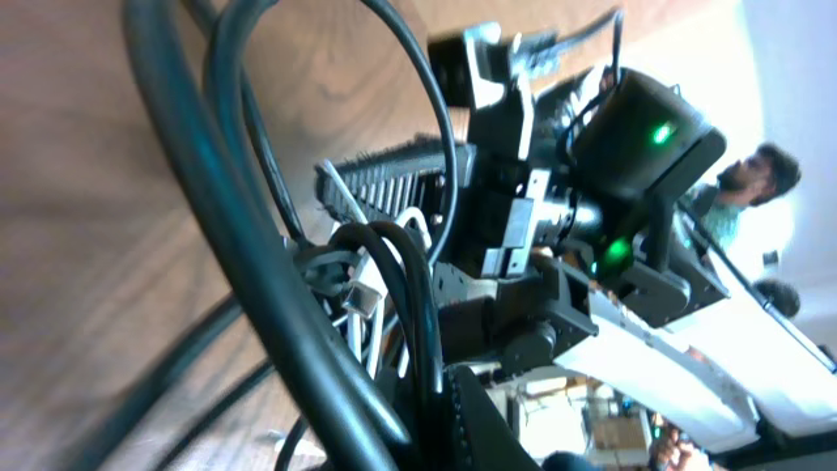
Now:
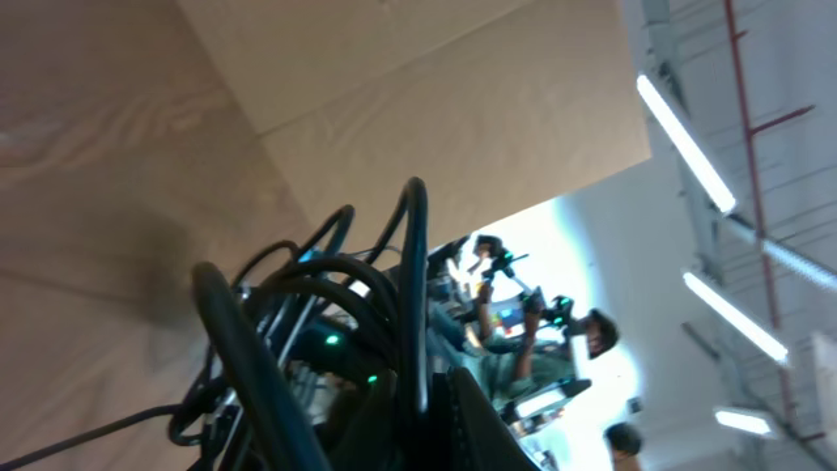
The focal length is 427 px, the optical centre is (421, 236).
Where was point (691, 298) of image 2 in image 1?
out of view
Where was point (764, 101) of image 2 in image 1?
out of view
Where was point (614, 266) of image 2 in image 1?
[789, 95]
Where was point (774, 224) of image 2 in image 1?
out of view
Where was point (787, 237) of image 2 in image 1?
out of view
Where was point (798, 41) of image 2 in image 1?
out of view
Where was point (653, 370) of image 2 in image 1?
[812, 222]
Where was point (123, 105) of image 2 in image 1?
out of view
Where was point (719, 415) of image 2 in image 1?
out of view
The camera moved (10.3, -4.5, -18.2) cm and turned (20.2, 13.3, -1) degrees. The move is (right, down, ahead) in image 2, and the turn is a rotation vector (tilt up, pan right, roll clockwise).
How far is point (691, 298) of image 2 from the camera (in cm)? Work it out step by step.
Match in image 1: out of view, so can't triangulate
Depth by eye ≈ 394.5 cm
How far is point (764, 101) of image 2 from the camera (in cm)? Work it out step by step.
Match in image 1: out of view, so can't triangulate
Depth by eye ≈ 269.3 cm
